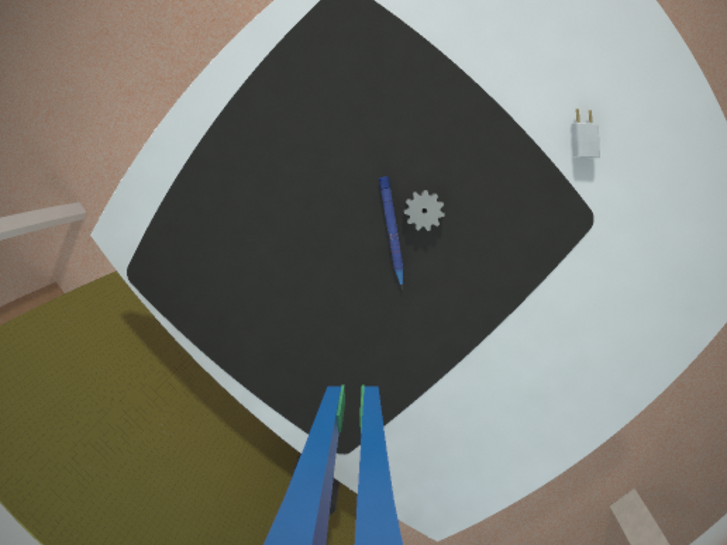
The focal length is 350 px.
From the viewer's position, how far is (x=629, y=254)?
15.15 inches

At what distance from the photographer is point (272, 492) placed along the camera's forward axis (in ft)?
1.932

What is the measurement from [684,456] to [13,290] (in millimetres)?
4197

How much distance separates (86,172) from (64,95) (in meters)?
0.431

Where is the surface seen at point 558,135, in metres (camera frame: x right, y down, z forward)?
(0.233, -0.166, 0.357)

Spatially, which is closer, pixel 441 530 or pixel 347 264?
pixel 347 264

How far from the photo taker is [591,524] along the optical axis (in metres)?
1.488

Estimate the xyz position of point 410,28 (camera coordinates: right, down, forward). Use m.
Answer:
(0.051, -0.282, 0.337)

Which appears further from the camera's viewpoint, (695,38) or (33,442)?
(695,38)

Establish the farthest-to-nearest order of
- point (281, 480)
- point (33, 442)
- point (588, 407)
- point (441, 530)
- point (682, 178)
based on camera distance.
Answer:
1. point (281, 480)
2. point (441, 530)
3. point (588, 407)
4. point (682, 178)
5. point (33, 442)

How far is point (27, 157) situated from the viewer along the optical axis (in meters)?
1.135

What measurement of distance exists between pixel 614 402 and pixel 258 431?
0.698 meters

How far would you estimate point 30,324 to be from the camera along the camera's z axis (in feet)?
1.297

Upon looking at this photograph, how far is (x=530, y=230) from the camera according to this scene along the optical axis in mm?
389

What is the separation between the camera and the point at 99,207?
1172 mm

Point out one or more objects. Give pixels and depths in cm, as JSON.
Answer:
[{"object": "gear", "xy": [427, 214], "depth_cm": 38.0}, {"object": "plug", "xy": [585, 138], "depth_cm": 33.7}, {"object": "pen", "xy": [392, 227], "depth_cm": 39.1}]

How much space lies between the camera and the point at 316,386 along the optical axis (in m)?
0.467

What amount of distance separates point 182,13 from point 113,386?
1.278 meters
